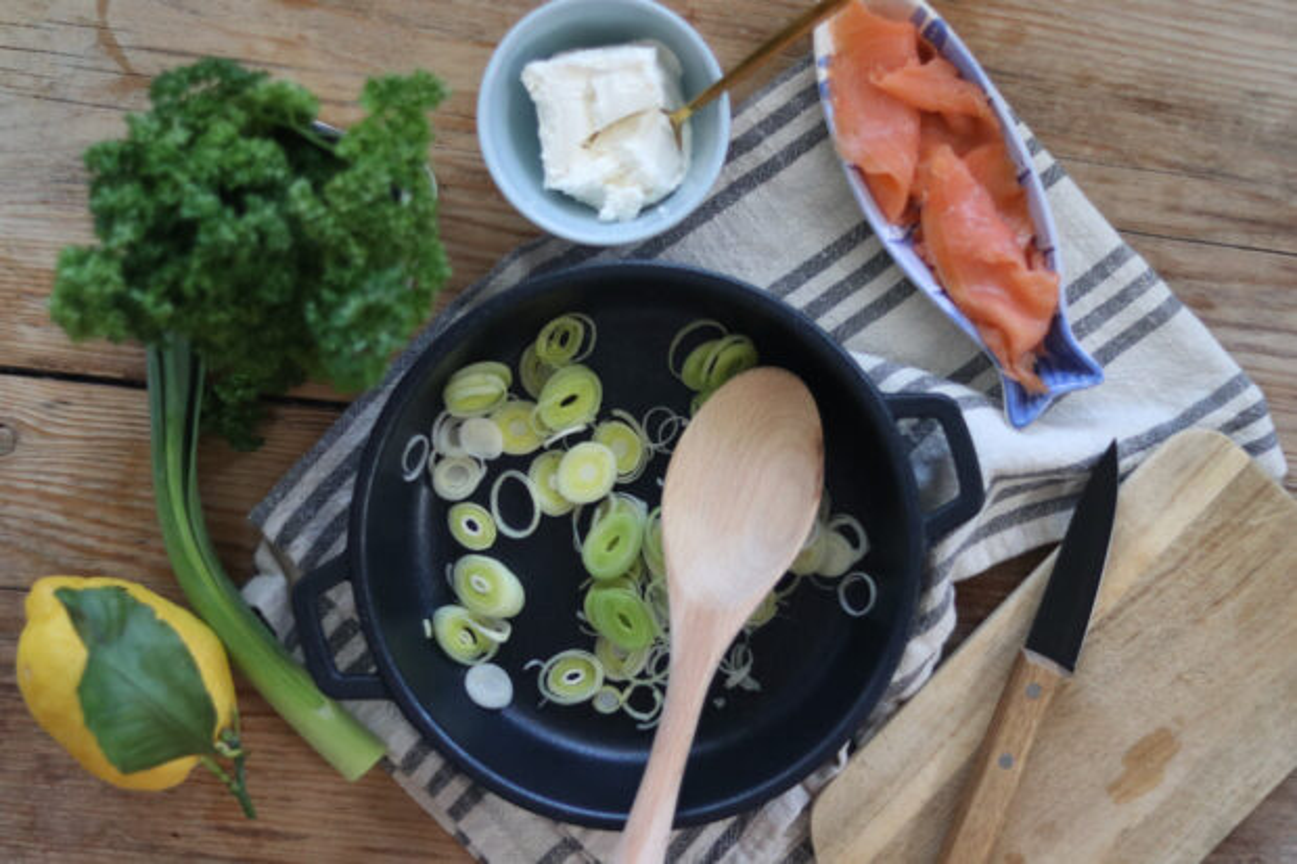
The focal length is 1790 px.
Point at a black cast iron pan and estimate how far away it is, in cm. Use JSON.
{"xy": [789, 647], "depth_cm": 80.8}
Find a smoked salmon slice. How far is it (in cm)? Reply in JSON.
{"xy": [984, 264], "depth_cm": 77.6}
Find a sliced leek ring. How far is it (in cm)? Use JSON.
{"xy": [613, 542], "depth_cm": 78.9}
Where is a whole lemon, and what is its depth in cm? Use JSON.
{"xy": [67, 668], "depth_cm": 71.0}
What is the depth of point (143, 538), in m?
0.806
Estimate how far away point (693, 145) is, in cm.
76.5
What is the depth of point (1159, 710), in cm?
80.3
